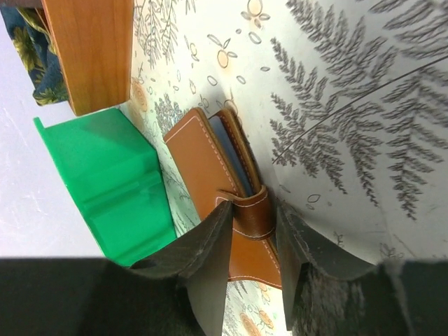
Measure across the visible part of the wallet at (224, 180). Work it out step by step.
Physical size ≈ 10.4 cm
Opposite edges: (191, 109), (273, 286)
Size in pixels = √((273 − 191)² + (286 − 109)²) = 195 px
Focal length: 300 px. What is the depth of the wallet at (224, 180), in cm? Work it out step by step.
Depth = focal length × physical size ÷ size in pixels = 300 × 10.4 ÷ 195 = 16.0 cm
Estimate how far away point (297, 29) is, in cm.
9.9
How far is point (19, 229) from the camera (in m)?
0.575
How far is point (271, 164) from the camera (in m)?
0.143
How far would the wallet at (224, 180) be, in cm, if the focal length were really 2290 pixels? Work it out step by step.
Depth = focal length × physical size ÷ size in pixels = 2290 × 10.4 ÷ 195 = 122.1 cm
